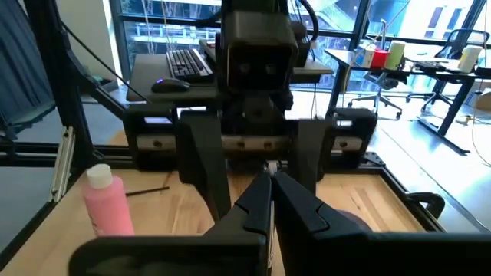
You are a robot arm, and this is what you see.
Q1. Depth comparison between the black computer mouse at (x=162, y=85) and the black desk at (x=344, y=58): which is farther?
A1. The black desk.

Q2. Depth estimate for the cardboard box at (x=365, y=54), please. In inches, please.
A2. 79.7 in.

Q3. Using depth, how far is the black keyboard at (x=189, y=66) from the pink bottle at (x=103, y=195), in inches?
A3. 31.3 in.

